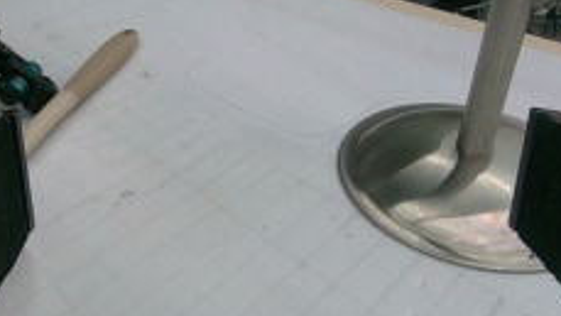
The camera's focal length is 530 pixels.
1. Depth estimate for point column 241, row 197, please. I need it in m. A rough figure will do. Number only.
0.31
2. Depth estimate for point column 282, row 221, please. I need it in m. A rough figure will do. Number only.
0.29
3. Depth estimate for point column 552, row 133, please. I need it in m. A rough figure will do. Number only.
0.09
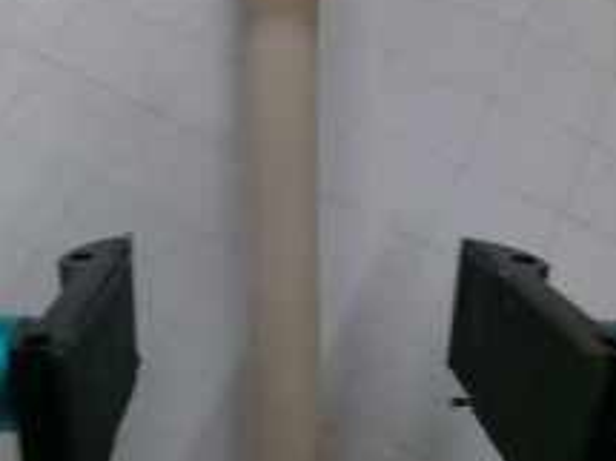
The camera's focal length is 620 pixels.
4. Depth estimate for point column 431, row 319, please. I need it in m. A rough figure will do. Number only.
0.13
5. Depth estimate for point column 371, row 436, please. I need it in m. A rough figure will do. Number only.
0.12
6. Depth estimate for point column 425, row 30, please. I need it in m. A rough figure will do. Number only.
0.15
